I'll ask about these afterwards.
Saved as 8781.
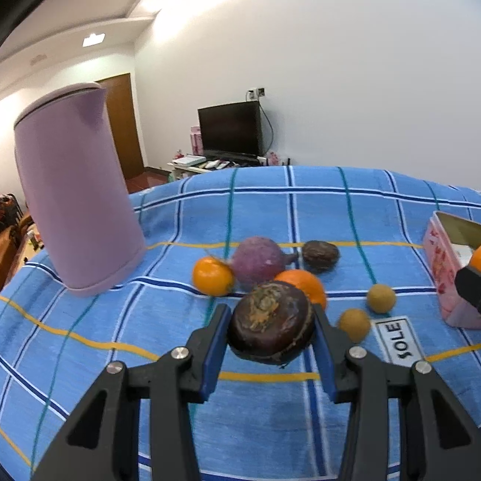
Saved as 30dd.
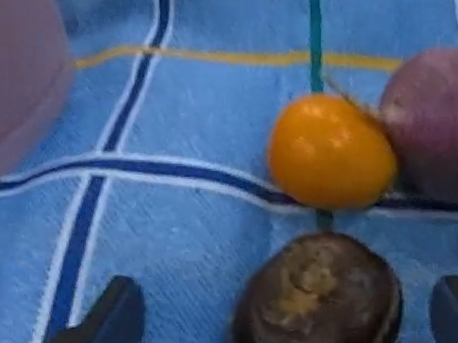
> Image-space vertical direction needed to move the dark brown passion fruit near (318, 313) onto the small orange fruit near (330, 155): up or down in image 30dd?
Up.
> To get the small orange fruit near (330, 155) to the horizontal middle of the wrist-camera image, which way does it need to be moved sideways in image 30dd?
Left.
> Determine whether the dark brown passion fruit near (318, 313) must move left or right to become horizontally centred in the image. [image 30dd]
Left.
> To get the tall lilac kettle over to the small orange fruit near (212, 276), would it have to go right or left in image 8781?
Right.
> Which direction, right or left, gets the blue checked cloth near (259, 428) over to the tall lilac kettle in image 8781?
Left.
